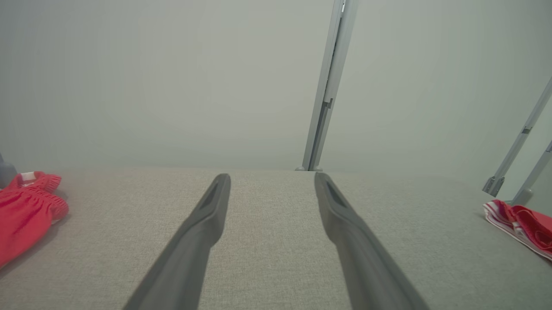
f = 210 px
estimated depth of point (65, 57) (mm) = 541
spatial distance point (109, 289) to point (441, 68) (mm) = 1036
point (107, 179)-point (312, 122) closer to camera = point (107, 179)
point (107, 179) / point (136, 181) distance (mm) = 54
depth at point (441, 68) (mm) = 751
